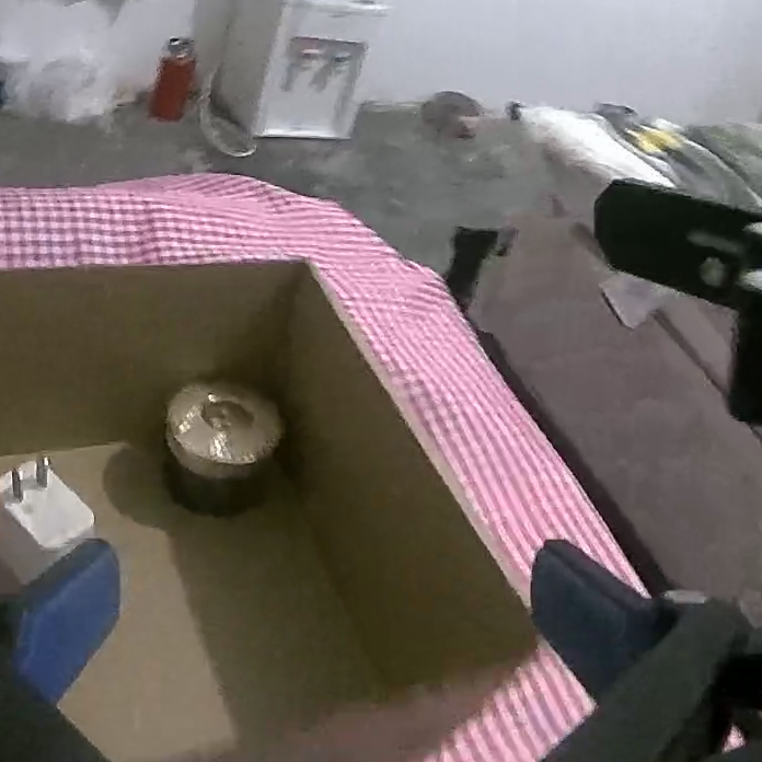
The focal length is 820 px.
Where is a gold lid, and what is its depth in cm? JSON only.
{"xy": [223, 428], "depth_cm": 38.8}
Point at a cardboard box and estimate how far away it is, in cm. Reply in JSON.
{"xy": [358, 586], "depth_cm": 36.1}
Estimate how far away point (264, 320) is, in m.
0.409
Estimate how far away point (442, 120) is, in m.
2.155
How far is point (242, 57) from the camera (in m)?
1.812
